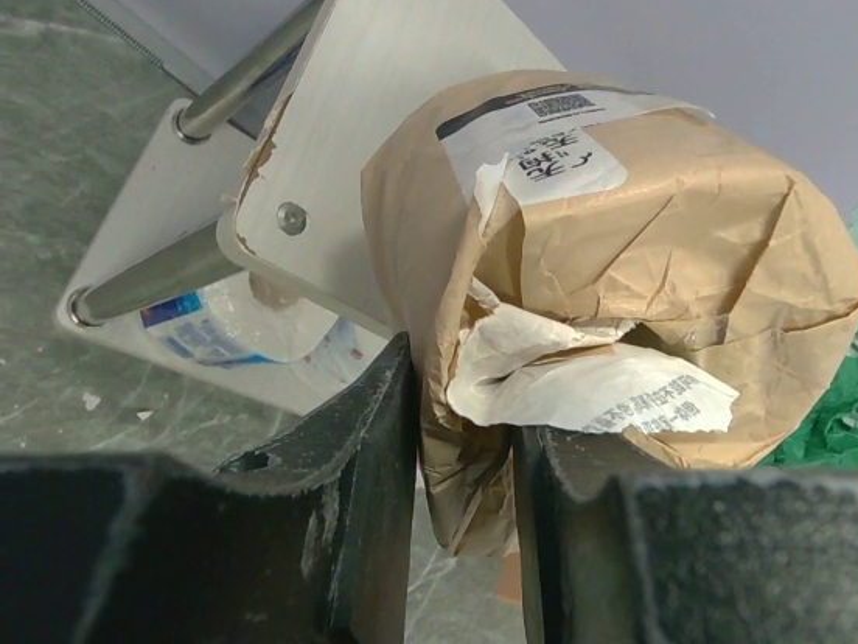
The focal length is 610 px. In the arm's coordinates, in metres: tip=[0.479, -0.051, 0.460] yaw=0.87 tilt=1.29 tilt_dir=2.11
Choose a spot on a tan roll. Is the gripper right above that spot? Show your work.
Tan roll: at (653, 241)
Going straight down, the gripper lands at: (500, 351)
Gap right in the image ≈ -0.015 m, after correcting for the viewing angle (in raw pixels, the point is right of the landing spot)
Gap up in the image ≈ 0.013 m
Image right, in the arm's axes = (cos(yaw), sin(yaw)) = (cos(0.87), sin(0.87)) = (0.645, 0.764)
Image up, in the arm's axes = (-sin(yaw), cos(yaw)) = (-0.764, 0.645)
Move = gap right × image right + gap up × image up = -0.015 × (0.645, 0.764) + 0.013 × (-0.764, 0.645) = (-0.020, -0.003) m
Target = tip + move = (0.479, -0.051) + (-0.020, -0.003) = (0.459, -0.054) m
Distance to move = √((-0.020)² + (-0.003)²) = 0.02022 m
Lined up (within 0.02 m)? 0.02022 ≥ 0.02, so no
